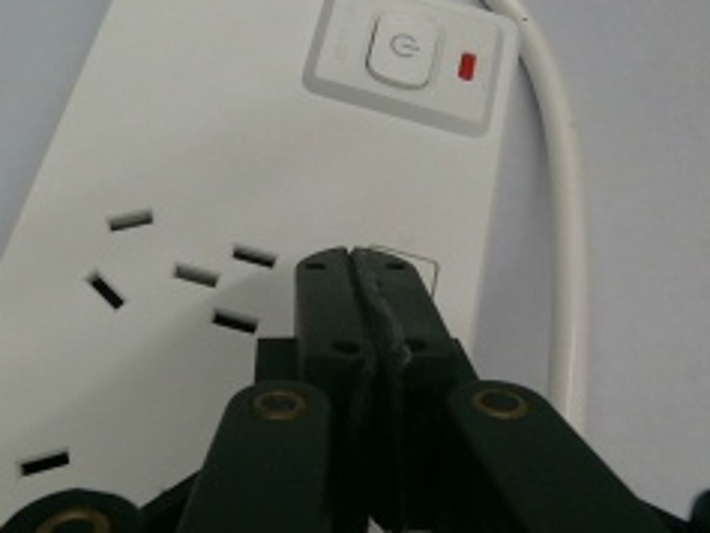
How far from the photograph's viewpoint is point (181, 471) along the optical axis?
0.338ft

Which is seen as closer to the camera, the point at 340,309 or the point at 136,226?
the point at 340,309

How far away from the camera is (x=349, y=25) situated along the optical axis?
0.451ft

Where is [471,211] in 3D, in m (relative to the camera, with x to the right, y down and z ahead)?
(0.022, -0.011, 0.129)

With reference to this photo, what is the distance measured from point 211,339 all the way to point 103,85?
0.056 metres

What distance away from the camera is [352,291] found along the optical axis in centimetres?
9.3

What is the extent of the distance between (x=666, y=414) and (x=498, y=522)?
0.332ft

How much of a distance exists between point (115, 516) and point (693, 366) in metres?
0.136

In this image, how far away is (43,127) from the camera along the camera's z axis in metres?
0.147

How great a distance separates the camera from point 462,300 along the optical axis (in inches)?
4.81

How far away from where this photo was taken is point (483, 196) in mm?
131

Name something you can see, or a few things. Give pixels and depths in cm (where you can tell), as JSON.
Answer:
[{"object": "push switch", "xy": [402, 55], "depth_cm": 13.6}, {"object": "red lamp", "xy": [468, 67], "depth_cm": 13.9}, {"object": "power strip", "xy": [271, 241], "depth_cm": 12.0}, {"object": "white cord", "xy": [567, 166]}]

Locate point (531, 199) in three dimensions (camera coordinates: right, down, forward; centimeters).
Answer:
(4.2, -1.6, 16.0)

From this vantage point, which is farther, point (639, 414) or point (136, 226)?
point (639, 414)

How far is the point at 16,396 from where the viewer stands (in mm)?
102

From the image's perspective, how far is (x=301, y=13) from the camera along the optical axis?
0.139m

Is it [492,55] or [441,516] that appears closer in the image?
[441,516]
